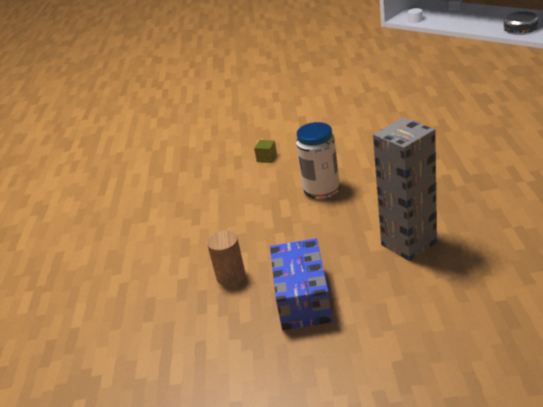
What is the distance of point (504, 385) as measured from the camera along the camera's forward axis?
0.853 m

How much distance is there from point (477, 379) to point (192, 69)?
1315 mm

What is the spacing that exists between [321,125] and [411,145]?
0.950 feet

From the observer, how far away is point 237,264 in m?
1.083

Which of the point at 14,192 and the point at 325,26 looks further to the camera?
the point at 325,26

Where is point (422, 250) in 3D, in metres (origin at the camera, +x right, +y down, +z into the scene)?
(0.249, 0.078, 1.088)

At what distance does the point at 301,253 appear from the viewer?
103.7 centimetres

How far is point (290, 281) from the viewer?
98.6 centimetres

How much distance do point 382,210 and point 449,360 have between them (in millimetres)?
275

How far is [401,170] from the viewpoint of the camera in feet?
3.230

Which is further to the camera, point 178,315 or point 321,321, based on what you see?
point 178,315

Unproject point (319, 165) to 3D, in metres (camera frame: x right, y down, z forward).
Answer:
(0.088, -0.070, 1.214)

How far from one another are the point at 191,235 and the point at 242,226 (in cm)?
9.7

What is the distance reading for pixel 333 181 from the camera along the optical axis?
4.087 ft

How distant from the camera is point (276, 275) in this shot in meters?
1.003

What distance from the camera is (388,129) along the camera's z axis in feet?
3.301

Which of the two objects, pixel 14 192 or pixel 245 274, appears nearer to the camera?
pixel 245 274
